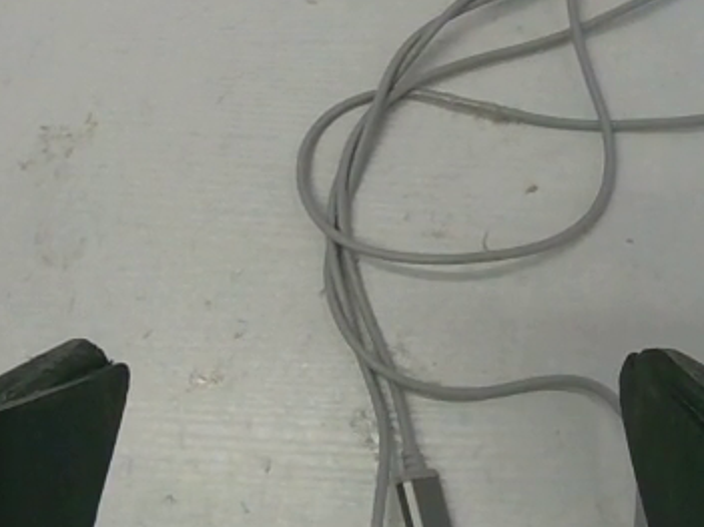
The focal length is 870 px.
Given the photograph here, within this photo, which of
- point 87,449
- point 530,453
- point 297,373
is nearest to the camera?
point 87,449

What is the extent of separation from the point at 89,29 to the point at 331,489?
235 mm

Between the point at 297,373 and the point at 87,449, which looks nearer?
the point at 87,449

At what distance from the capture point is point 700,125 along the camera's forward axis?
0.340m

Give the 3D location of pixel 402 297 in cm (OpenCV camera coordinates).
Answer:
(2.0, 1.3, 33.5)

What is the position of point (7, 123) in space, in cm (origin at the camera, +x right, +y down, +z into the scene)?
(-15.2, -6.2, 38.8)

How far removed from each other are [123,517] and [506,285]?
16.6cm

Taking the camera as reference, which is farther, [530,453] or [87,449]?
[530,453]

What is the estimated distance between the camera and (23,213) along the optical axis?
37.2 centimetres

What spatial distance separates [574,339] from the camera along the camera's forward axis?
32.0 cm

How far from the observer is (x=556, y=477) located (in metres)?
0.304

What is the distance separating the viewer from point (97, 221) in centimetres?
36.5

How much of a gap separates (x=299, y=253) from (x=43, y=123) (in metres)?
0.134

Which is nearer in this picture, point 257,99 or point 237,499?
point 237,499

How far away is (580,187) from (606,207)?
0.013m

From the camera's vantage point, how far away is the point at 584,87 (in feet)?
1.158

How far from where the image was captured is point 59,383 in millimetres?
125

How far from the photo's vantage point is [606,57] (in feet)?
1.169

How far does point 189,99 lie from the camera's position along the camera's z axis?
378mm

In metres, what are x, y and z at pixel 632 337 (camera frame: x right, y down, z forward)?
(0.103, 0.027, 0.316)

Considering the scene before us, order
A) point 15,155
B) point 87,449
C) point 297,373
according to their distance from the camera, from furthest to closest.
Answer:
point 15,155, point 297,373, point 87,449

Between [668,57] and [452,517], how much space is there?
204 mm

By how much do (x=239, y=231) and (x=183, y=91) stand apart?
73 millimetres
